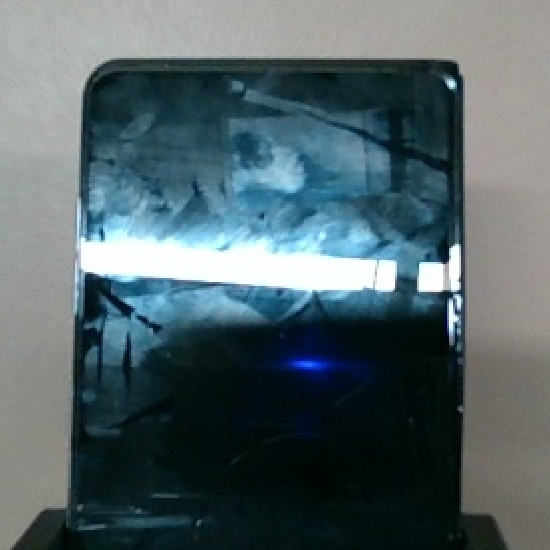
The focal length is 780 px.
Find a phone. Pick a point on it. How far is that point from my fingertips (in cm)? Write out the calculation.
Where the fingertips would meet: pixel (274, 544), depth ~ 16.4 cm
Phone: pixel (268, 303), depth ~ 14.4 cm
Ahead = object depth - fingertip depth = 14.4 - 16.4 = -2.0 cm
Right of the fingertips ~ 0.0 cm
Down from the fingertips ~ -5.2 cm
Distance = sqrt(ahead**2 + right**2 + down**2) = sqrt((-2.0)**2 + 0.0**2 + (-5.2)**2) = 5.6 cm
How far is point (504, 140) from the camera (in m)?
0.239
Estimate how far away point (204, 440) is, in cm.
14.2
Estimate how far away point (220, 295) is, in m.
0.144
